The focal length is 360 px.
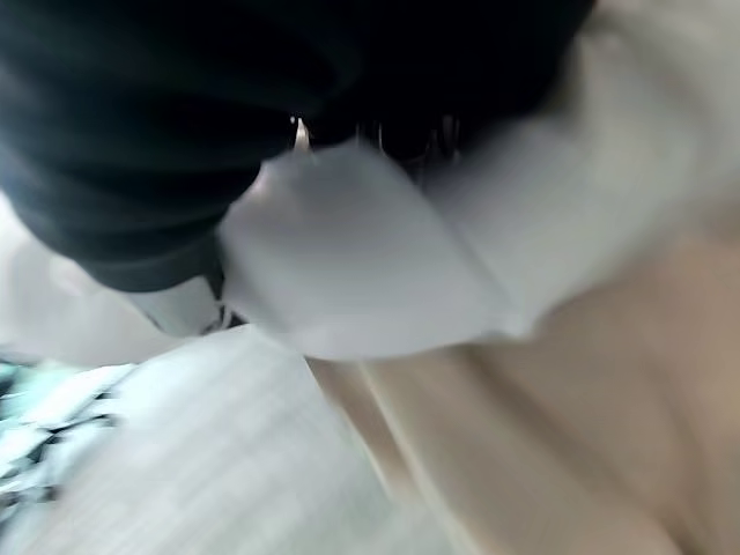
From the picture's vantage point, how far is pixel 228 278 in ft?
0.408

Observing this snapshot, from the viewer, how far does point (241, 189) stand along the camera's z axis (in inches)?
3.10

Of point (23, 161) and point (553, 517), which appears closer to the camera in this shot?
point (23, 161)

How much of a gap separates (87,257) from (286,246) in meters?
0.052

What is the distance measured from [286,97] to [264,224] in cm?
5.7

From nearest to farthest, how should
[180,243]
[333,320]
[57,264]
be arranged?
[180,243]
[333,320]
[57,264]

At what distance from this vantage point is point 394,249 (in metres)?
0.115

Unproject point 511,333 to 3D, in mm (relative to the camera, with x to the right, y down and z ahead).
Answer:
(57, 14, 132)

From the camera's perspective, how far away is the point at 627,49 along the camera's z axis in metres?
0.093

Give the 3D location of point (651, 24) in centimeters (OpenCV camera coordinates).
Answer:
(7.6, -6.9, 9.1)

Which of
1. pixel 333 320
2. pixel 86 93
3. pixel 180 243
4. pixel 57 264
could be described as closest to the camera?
pixel 86 93

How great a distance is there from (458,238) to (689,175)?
0.067 m

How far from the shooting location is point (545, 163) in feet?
0.341

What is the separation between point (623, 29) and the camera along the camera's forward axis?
92 millimetres

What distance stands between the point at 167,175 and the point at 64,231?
0.098 feet

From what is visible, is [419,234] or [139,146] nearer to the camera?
[139,146]

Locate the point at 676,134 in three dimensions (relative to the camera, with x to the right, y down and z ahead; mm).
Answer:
(89, -44, 100)

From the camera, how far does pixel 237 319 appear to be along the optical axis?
0.147 meters

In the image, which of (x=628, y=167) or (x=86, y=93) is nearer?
(x=86, y=93)

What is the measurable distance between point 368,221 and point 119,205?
0.217 ft

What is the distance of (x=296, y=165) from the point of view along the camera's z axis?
11.5 cm

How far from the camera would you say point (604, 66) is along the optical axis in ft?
0.308
